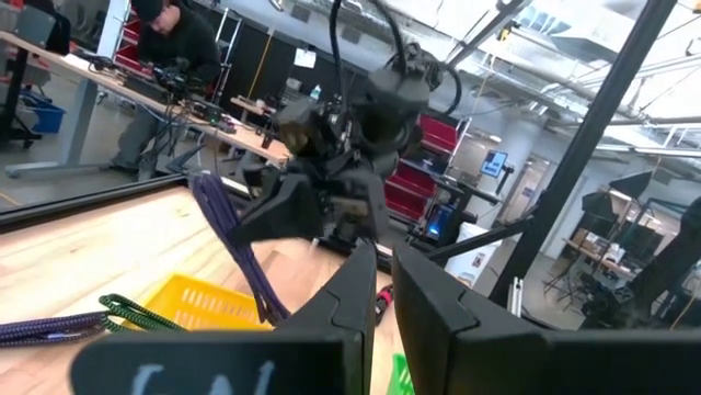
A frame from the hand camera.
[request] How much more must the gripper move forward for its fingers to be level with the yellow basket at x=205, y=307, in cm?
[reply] 20.8 centimeters.
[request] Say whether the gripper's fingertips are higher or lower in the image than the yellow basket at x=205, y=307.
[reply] Higher.
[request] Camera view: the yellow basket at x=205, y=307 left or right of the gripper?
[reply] Left.
